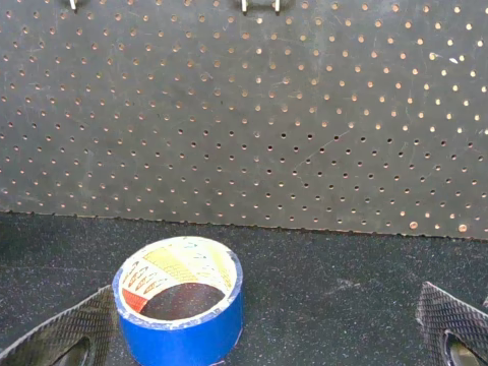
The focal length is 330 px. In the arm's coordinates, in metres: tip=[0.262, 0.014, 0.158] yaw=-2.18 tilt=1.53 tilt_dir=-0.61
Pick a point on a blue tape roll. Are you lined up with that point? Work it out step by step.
Blue tape roll: at (193, 341)
Going straight down, the gripper lands: below the picture
Error right in the picture ≈ -0.046 m
Error up in the picture ≈ 0.061 m
Picture right, in the arm's axes = (cos(yaw), sin(yaw)) = (cos(-2.18), sin(-2.18)) = (-0.572, -0.820)
Picture up, in the arm's axes = (-sin(yaw), cos(yaw)) = (0.820, -0.572)
Move = error right × picture right + error up × picture up = -0.046 × (-0.572, -0.820) + 0.061 × (0.820, -0.572) = (0.076, 0.003) m
Target = tip + move = (0.262, 0.014) + (0.076, 0.003) = (0.338, 0.017) m
Length of the move = √(0.076² + 0.003²) = 0.076 m
Lined up (within 0.02 m)? 0.076 ≥ 0.02, so no
